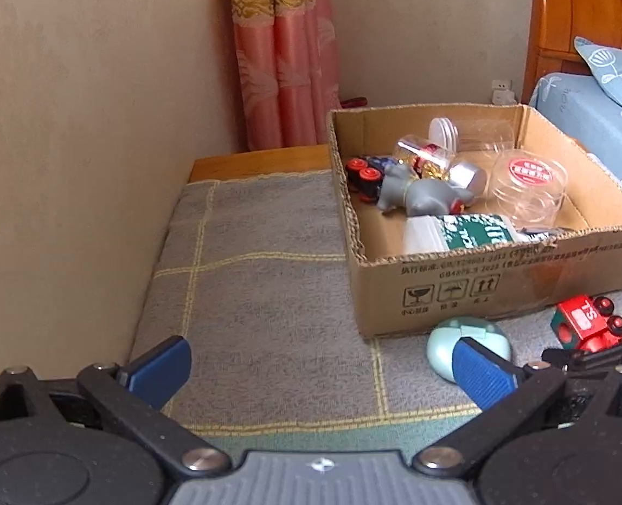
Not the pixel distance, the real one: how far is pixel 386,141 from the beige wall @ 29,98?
Around 369 mm.
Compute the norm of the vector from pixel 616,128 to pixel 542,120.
Around 656 mm.
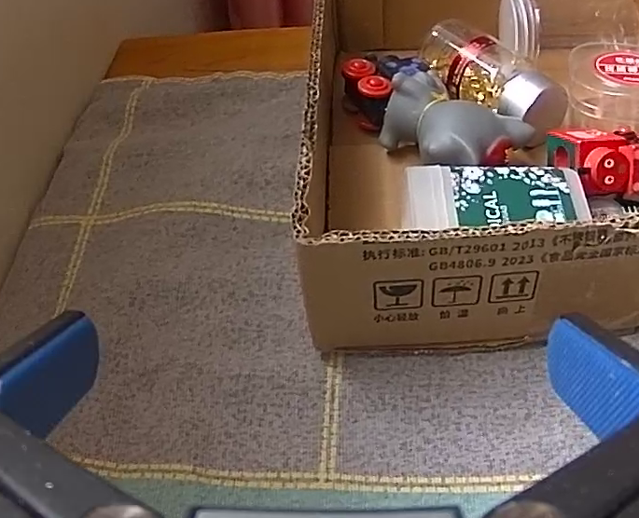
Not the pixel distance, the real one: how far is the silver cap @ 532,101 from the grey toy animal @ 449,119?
Around 56 mm.
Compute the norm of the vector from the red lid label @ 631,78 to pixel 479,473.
Around 230 mm.
